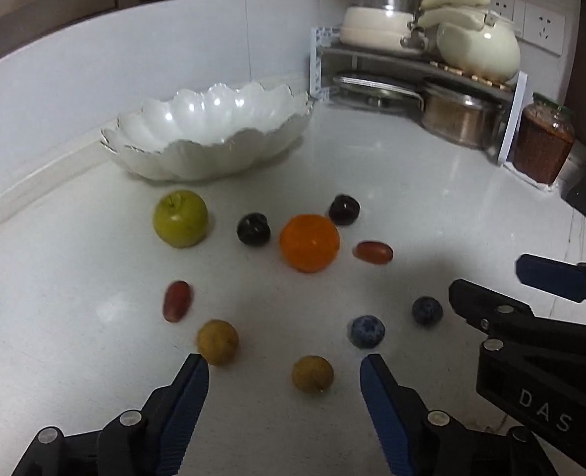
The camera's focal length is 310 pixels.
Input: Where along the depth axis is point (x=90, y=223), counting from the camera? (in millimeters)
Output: 294 mm
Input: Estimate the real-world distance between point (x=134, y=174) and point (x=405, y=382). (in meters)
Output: 0.400 m
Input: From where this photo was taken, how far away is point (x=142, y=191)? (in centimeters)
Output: 33.9 cm
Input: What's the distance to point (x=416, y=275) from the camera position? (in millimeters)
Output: 230 mm
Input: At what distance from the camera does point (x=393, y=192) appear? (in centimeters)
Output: 32.6 cm
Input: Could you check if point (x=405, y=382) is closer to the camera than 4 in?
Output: no
